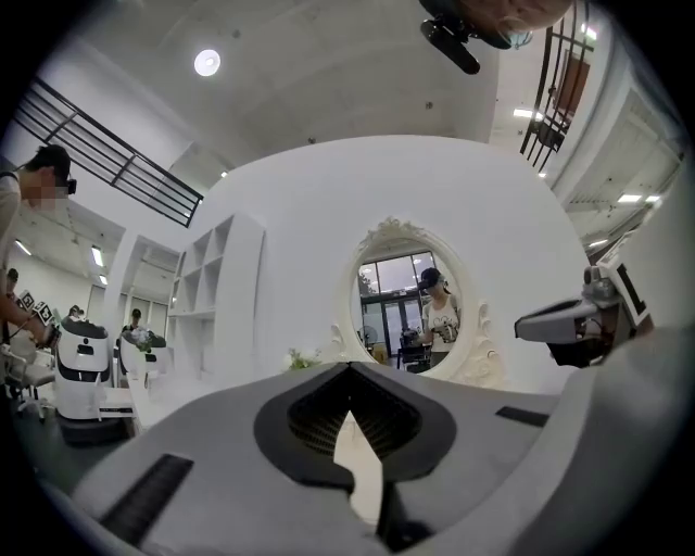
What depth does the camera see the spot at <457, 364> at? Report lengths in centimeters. 47.0 cm
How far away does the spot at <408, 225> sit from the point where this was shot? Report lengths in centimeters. 68.5 cm
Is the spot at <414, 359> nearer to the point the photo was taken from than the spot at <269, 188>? Yes
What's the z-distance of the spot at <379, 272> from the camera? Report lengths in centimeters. 75.4 cm
